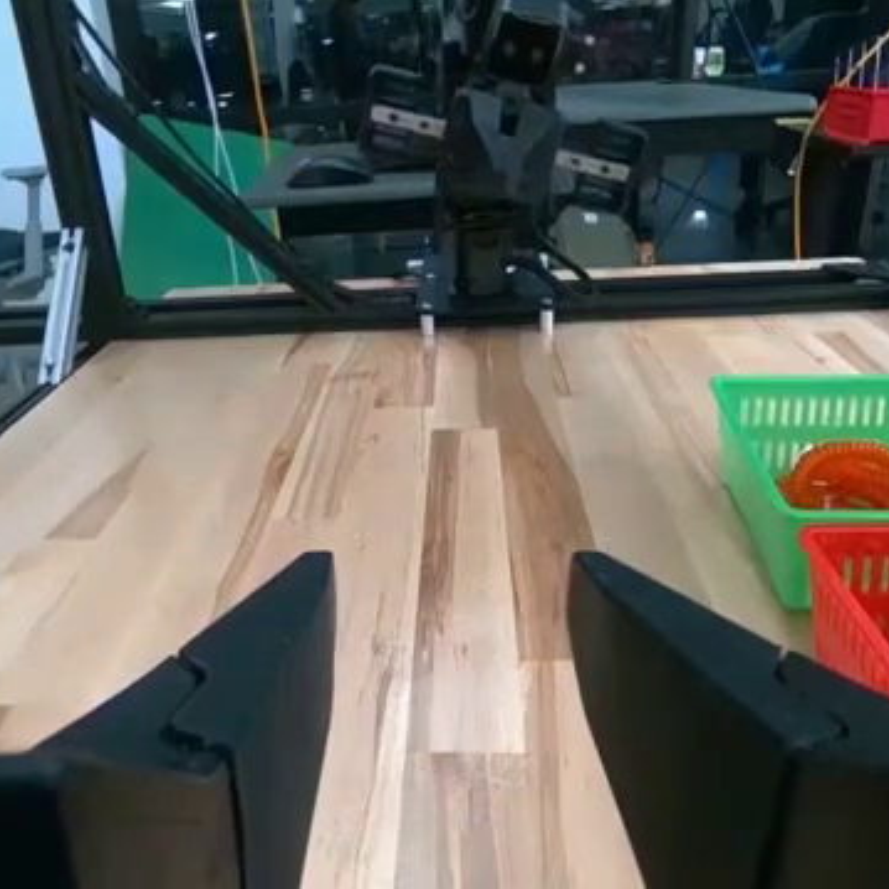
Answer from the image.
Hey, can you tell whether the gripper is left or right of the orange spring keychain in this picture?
Left.

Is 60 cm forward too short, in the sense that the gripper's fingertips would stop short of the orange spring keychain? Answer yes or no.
No.

